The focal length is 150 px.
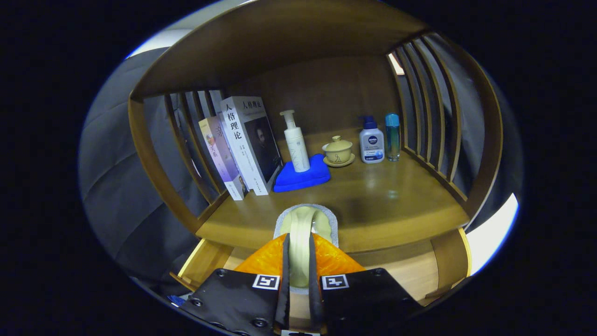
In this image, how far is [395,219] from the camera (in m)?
0.20

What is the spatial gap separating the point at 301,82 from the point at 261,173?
1.056 ft

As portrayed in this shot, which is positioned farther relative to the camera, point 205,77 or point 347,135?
point 347,135

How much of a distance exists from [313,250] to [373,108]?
1.465 feet

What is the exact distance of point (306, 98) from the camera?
0.40 m

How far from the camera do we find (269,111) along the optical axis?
42.9 cm

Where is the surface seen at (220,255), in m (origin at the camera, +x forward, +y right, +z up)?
(0.284, -0.196, -0.227)

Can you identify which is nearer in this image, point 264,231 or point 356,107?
point 264,231

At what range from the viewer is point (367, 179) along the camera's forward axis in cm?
32.2

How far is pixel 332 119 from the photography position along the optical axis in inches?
16.52

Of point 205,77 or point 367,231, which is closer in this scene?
point 367,231

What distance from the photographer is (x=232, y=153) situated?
33.3cm

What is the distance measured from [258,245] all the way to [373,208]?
0.20 meters

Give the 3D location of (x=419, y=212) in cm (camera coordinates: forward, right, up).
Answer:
(18.8, 19.3, -7.2)

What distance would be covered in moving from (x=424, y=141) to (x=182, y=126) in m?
0.57

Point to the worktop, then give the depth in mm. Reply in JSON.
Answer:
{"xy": [396, 205], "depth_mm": 222}

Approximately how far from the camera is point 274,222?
0.863 feet

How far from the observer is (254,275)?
62mm
